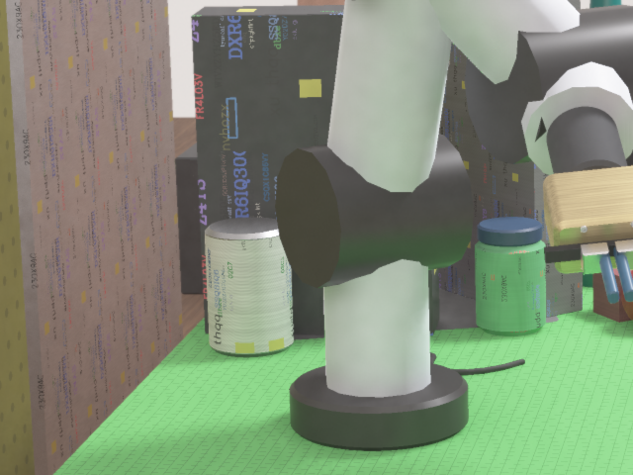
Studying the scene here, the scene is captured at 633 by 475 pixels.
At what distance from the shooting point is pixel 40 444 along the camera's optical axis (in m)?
3.327

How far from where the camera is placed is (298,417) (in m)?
1.883

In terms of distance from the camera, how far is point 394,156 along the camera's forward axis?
5.940ft

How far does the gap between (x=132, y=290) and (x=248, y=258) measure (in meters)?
1.647

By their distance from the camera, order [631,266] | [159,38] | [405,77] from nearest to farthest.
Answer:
[631,266]
[405,77]
[159,38]

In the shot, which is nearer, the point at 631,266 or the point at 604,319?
the point at 631,266

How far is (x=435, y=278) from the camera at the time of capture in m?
2.182

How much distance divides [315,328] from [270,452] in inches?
13.16

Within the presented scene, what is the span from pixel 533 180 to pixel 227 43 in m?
0.300

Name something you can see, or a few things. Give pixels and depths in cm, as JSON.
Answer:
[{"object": "can", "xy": [247, 288], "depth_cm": 209.7}]

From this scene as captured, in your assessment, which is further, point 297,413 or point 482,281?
point 482,281

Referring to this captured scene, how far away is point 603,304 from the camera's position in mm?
2209

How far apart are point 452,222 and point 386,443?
0.175m

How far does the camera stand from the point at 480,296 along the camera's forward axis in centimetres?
215.8

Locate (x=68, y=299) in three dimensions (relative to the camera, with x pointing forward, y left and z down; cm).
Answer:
(341.3, 34.7, 8.7)

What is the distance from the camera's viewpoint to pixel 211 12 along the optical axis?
2.146 meters

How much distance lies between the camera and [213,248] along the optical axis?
2.104m

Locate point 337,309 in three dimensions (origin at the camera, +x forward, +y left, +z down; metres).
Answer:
(1.865, -0.016, 0.055)
